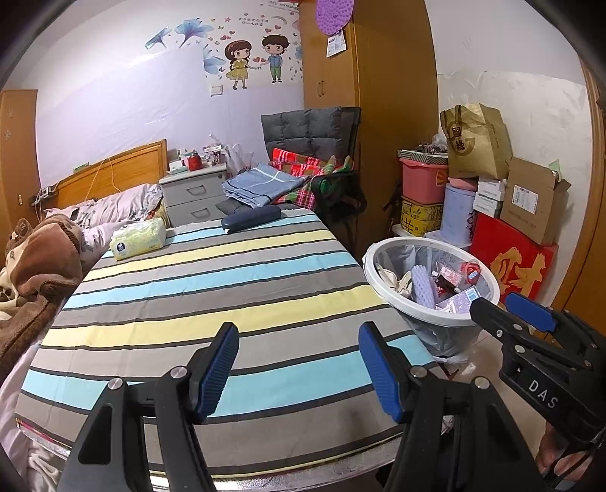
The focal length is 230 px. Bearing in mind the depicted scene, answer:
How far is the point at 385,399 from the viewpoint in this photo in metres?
0.07

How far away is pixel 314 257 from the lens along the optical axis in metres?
0.39

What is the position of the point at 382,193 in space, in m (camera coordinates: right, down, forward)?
(0.423, -0.369, 1.106)

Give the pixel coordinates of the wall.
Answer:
(113, 101)

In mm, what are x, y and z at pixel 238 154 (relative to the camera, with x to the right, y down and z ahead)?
(-409, -726, 1365)

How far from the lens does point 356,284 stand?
32.1 centimetres

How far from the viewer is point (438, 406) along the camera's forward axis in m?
0.05

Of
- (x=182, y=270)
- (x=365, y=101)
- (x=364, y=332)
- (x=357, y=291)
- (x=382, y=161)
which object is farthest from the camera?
(x=382, y=161)

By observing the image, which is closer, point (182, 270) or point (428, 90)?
point (182, 270)

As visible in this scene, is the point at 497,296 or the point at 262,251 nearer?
the point at 497,296

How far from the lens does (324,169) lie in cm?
81.7

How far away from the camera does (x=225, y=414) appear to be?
165 millimetres

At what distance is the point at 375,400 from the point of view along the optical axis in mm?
172

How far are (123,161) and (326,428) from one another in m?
1.85

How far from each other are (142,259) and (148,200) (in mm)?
923

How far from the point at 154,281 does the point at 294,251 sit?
0.846ft

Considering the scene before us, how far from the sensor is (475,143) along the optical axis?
0.60 metres

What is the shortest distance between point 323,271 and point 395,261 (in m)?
0.17
